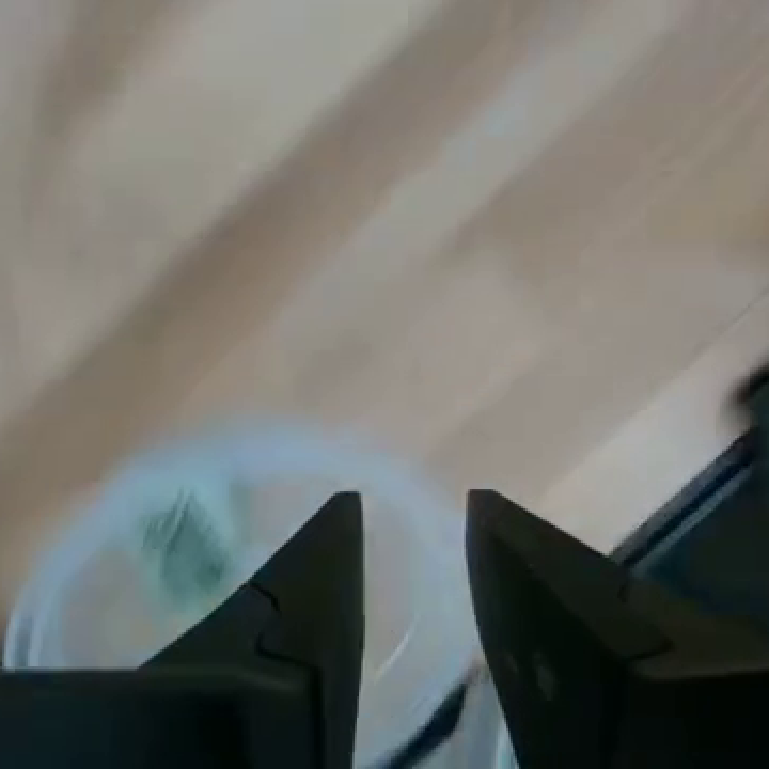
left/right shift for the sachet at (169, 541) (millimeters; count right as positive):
-61
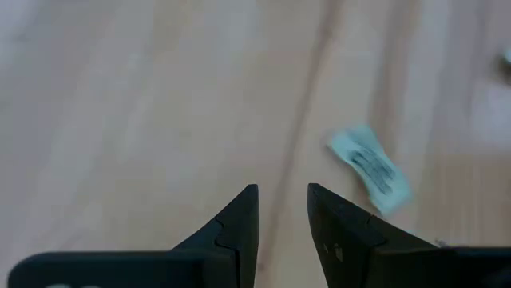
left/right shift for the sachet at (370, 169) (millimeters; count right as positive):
64
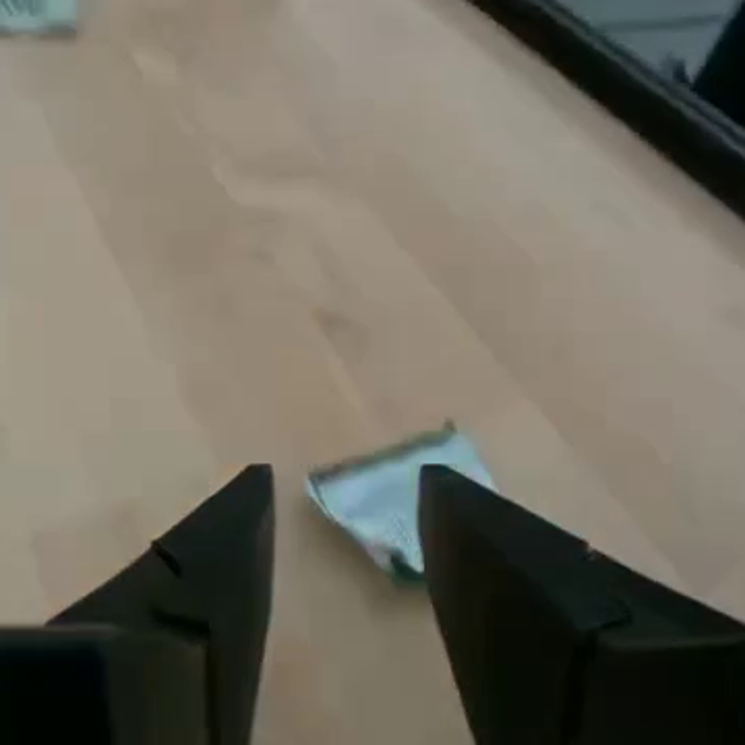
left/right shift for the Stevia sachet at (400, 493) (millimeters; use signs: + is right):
20
